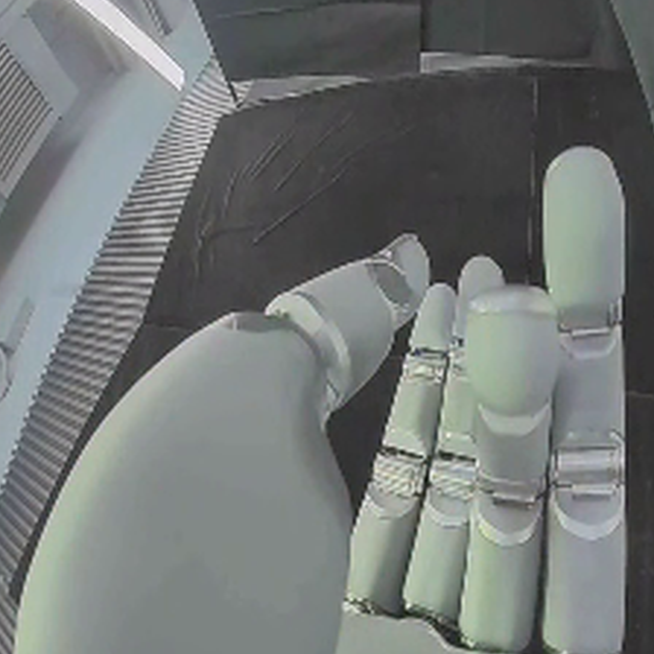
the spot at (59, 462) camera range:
109 cm
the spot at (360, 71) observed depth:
116 cm
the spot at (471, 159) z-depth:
95 cm
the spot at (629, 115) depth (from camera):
84 cm
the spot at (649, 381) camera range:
62 cm
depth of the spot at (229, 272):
110 cm
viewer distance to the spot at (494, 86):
102 cm
